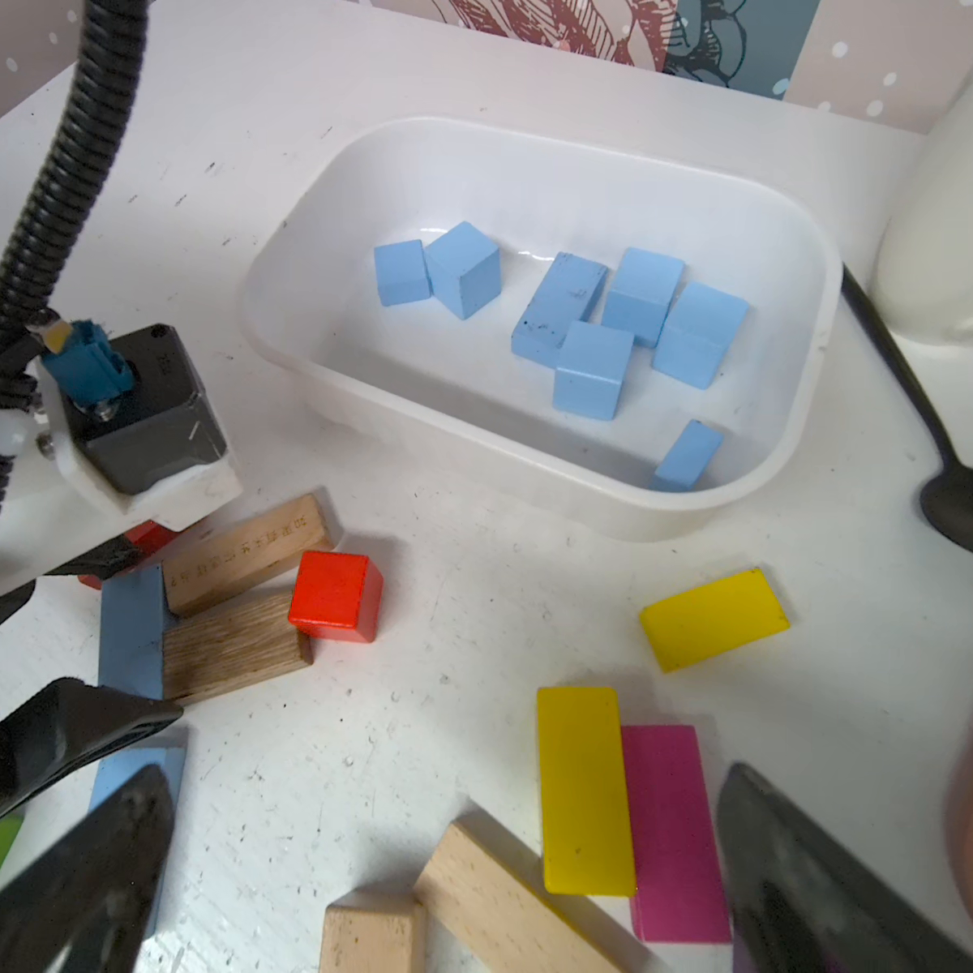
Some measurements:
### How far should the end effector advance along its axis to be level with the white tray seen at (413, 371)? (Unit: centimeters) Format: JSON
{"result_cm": 23.2}

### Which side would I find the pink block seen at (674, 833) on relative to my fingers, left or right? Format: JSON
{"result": "right"}

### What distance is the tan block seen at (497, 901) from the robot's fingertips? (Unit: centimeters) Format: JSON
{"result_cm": 12.2}

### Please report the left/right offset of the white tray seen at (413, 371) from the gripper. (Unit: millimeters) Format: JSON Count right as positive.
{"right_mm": -20}

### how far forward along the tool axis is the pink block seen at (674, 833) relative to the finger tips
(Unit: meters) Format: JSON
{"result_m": 0.054}

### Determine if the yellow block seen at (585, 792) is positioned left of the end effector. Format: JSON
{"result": false}

